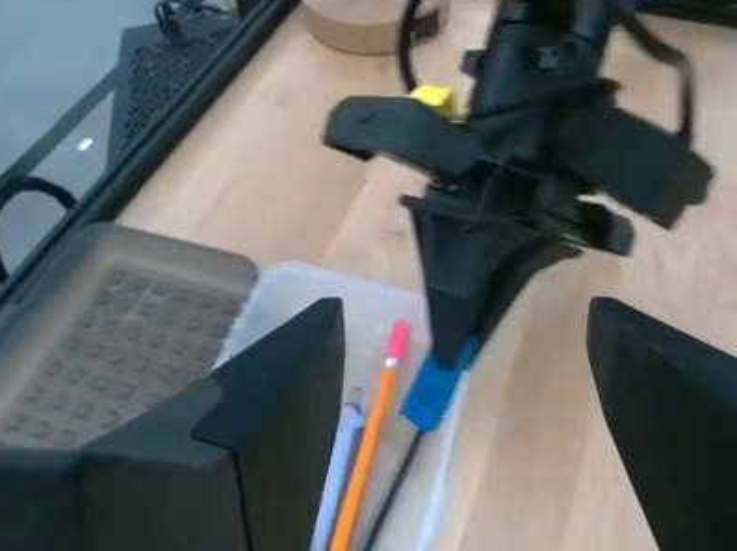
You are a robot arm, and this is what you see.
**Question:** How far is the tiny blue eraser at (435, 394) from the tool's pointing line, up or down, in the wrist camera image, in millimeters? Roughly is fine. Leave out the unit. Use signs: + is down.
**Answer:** 113

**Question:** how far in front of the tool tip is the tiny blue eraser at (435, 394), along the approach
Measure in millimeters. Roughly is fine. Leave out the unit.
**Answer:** 136

